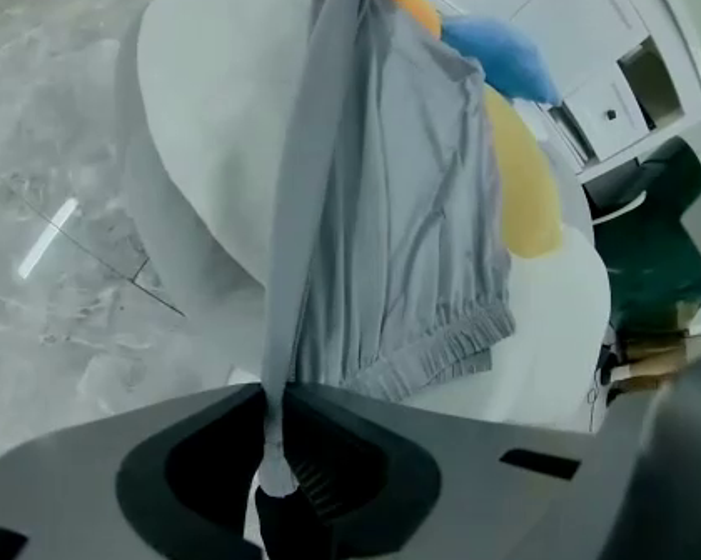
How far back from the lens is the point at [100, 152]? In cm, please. 23.7
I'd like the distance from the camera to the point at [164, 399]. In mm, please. 256
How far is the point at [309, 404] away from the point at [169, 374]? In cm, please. 29.1
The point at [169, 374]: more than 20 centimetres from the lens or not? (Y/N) Y
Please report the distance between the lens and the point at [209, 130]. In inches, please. 5.4
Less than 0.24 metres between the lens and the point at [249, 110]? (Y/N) Y
